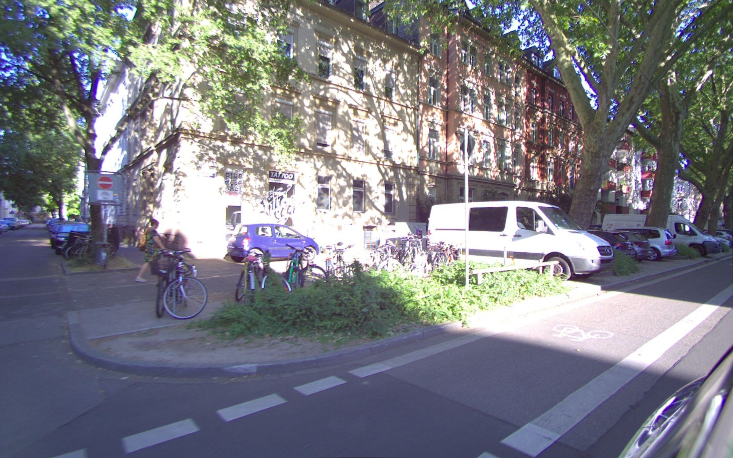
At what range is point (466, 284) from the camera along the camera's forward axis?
8.83 metres

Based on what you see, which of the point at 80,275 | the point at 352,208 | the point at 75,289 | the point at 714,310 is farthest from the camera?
the point at 352,208

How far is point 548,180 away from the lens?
35854 millimetres

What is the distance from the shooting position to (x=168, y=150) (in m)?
17.3

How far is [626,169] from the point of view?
5101cm

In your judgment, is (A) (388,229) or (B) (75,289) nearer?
(B) (75,289)

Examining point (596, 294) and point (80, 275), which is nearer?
point (596, 294)

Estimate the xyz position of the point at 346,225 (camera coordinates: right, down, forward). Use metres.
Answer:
(-0.78, 0.06, 19.74)

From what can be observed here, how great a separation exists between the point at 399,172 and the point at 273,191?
8.53 m

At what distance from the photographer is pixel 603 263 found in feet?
33.0

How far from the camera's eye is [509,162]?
1225 inches

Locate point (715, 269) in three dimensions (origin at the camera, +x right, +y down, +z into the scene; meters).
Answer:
(13.66, 1.66, 14.62)

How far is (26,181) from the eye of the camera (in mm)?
33331

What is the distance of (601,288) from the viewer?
9.82 meters

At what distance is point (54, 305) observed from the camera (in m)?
6.99

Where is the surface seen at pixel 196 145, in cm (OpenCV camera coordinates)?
(-691, -321, 1589)

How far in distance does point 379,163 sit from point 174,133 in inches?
438

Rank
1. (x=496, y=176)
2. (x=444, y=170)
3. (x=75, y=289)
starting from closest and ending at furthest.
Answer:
(x=75, y=289), (x=444, y=170), (x=496, y=176)

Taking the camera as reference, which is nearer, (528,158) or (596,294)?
(596,294)

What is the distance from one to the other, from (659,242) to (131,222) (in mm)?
30117

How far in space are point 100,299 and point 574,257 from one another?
11.3 m

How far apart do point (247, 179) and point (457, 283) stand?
39.5ft

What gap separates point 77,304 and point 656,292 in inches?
491
